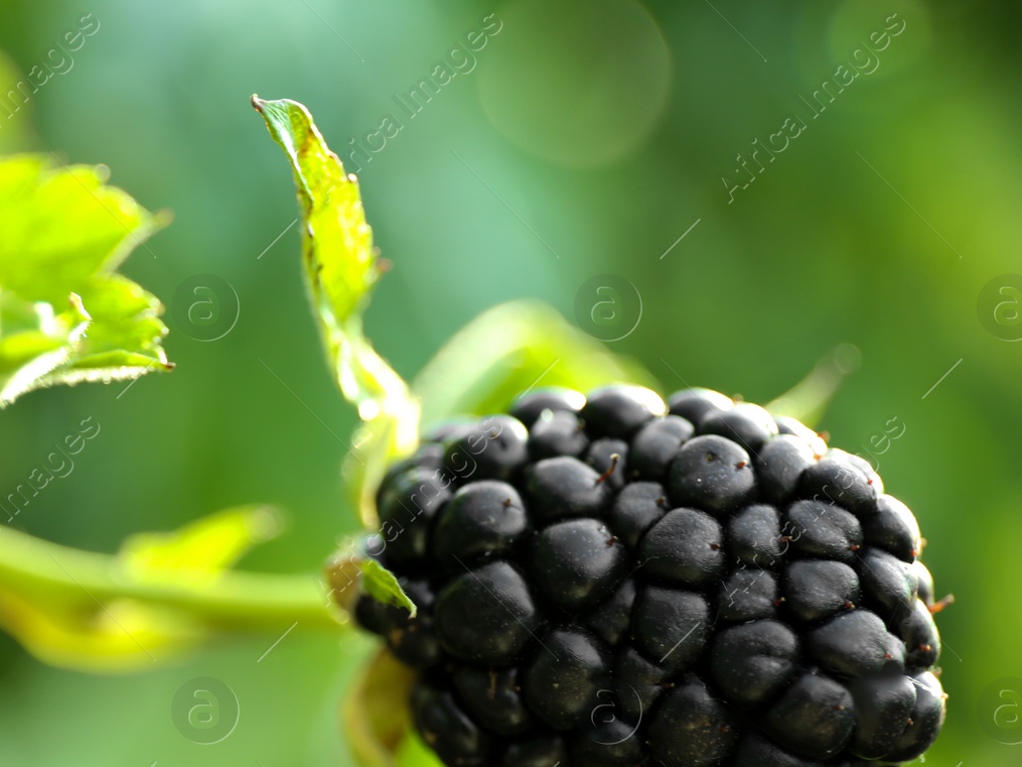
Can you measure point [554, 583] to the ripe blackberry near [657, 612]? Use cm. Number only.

0.4

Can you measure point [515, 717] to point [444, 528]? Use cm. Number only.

0.9

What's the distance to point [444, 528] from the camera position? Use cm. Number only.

7.7

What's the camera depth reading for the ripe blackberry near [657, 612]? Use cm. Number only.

7.3

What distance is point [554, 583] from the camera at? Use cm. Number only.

7.4

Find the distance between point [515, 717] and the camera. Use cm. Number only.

7.6

